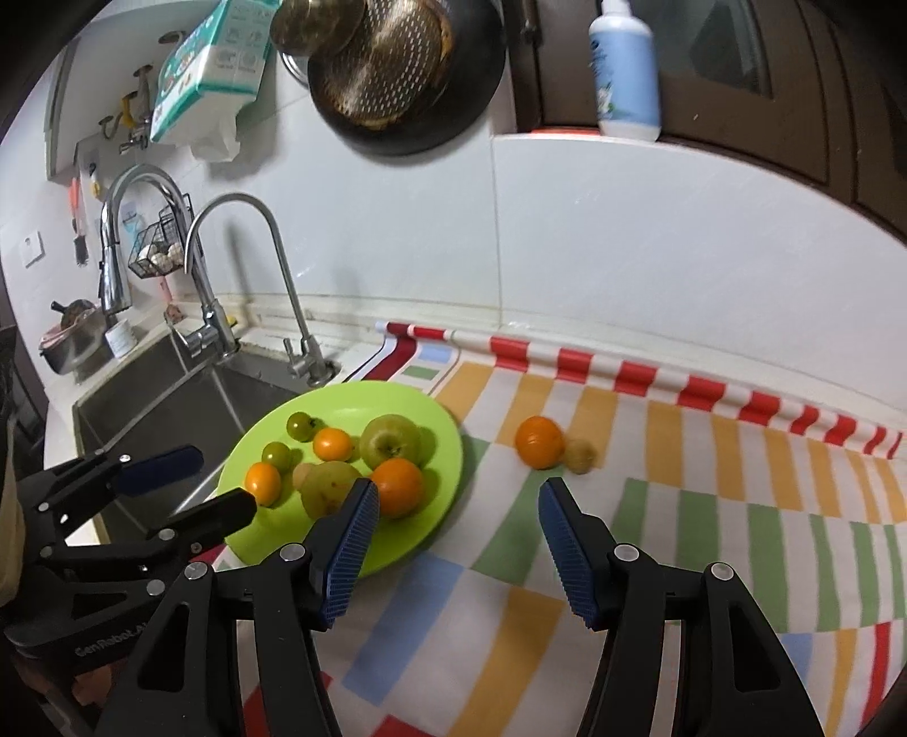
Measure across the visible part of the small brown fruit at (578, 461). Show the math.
True size ≈ 2.7 cm
Edges: (577, 474), (582, 439)
Size in pixels = √((582 − 577)² + (474 − 439)²) = 35 px
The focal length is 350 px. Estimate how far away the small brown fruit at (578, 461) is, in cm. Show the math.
Distance = focal length × true size ÷ size in pixels = 350 × 2.7 ÷ 35 = 27.0 cm
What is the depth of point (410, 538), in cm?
21.2
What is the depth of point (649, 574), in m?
0.064
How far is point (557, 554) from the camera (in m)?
0.093
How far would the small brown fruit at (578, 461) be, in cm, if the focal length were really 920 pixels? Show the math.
Distance = focal length × true size ÷ size in pixels = 920 × 2.7 ÷ 35 = 71.0 cm
